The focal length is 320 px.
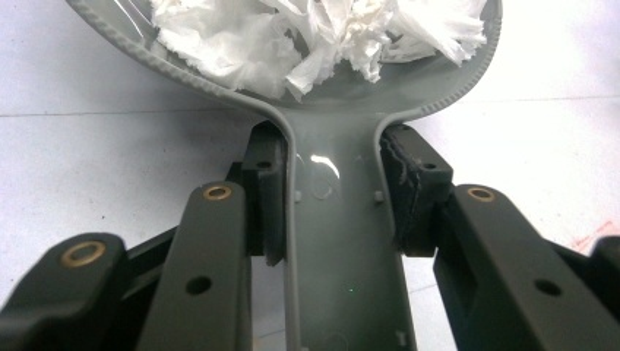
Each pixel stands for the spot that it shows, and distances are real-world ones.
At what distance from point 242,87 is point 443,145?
114 millimetres

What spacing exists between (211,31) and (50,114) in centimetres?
6.9

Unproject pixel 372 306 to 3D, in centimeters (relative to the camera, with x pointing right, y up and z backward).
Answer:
(1.5, -3.1, -7.4)

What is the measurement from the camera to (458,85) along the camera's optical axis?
0.110 m

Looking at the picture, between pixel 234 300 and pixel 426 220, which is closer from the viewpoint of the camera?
pixel 234 300

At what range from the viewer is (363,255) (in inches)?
3.16

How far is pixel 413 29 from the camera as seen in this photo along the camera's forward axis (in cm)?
11.7

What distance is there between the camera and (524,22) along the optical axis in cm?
24.3

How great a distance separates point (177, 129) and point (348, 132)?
0.238 ft

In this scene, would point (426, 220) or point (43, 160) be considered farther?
point (43, 160)

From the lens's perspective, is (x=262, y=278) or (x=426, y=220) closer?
(x=426, y=220)

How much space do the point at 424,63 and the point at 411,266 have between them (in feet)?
0.275

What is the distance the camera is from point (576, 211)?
0.180m

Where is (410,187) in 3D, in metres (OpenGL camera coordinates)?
(0.025, -0.003, -0.080)

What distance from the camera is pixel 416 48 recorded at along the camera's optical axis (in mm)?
121

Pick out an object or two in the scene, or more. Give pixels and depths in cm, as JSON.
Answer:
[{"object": "paper", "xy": [315, 37], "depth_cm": 10.5}]

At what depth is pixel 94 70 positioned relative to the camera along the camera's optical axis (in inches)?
4.98

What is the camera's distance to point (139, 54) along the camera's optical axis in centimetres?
8.1
